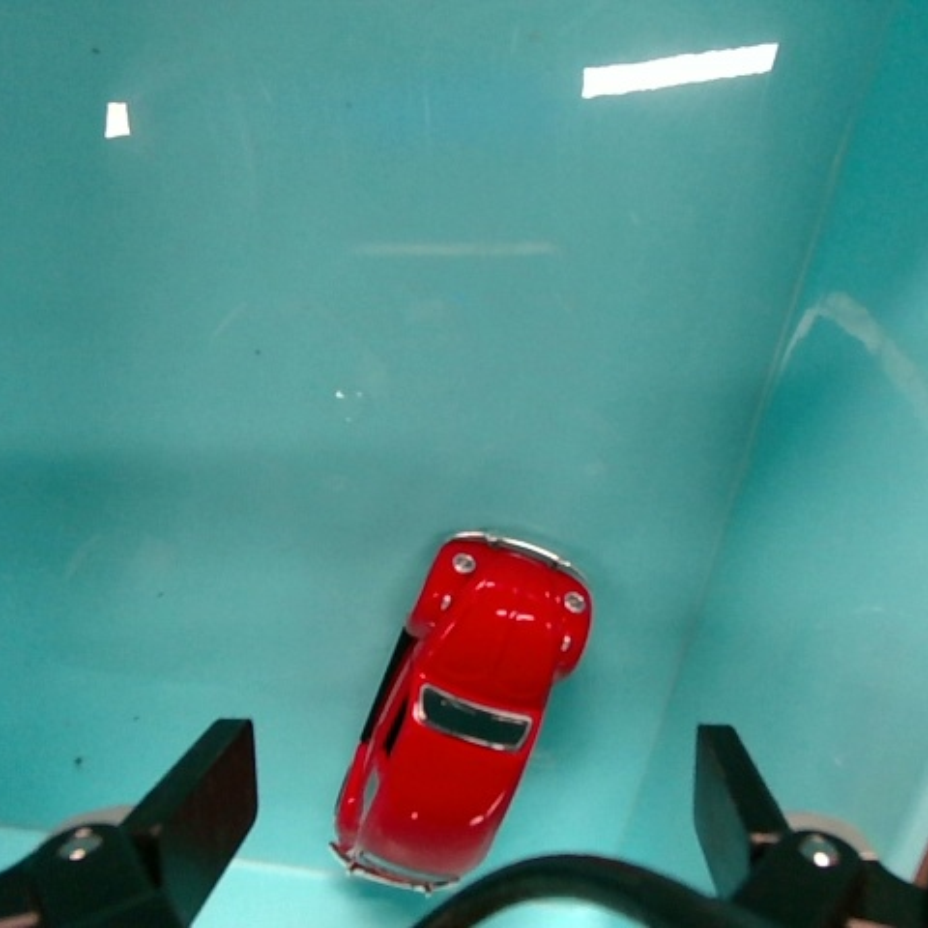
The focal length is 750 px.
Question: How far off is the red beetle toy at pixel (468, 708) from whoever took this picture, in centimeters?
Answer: It's 19.4 centimeters away.

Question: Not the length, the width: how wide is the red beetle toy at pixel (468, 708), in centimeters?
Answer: Best guess: 4.6 centimeters.

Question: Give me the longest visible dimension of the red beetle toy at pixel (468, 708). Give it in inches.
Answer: Looks like 4.2 inches.

